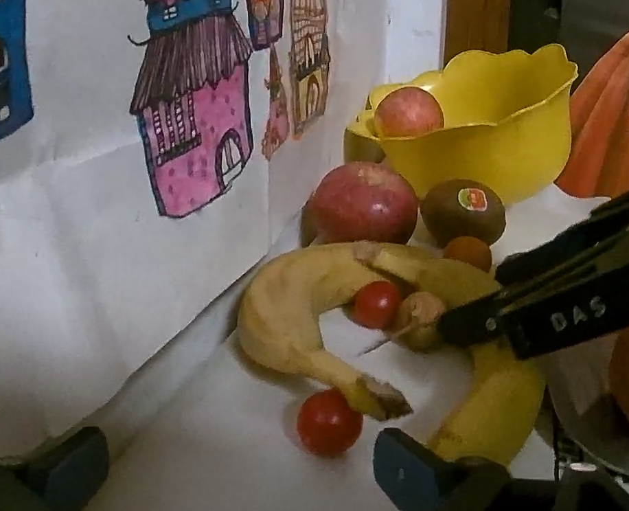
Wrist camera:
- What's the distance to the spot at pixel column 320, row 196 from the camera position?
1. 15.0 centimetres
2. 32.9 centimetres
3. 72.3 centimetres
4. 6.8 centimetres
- 2. 32.9 centimetres
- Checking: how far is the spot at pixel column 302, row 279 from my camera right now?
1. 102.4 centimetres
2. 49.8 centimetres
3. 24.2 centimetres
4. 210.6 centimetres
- 3. 24.2 centimetres
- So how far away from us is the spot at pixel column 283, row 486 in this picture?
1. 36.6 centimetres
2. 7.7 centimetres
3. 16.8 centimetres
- 3. 16.8 centimetres
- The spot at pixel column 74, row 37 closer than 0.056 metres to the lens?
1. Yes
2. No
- 2. No
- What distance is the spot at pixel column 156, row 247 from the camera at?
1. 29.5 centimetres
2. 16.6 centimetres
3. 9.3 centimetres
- 2. 16.6 centimetres
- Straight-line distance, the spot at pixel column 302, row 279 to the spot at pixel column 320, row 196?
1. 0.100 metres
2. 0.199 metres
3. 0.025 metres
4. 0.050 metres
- 1. 0.100 metres
